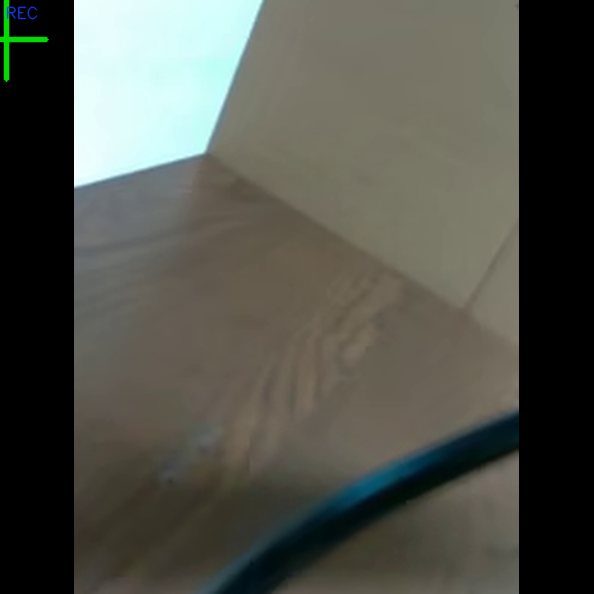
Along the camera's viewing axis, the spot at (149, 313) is 71.0 cm out.
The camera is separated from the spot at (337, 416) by 69.7 cm.
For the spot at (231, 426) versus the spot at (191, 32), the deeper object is the spot at (191, 32).
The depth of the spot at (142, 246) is 80.3 cm.
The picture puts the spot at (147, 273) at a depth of 76.4 cm.
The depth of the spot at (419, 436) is 72.3 cm.
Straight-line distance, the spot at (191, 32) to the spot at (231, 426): 46.8 cm.
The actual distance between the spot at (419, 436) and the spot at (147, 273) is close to 30.0 cm.
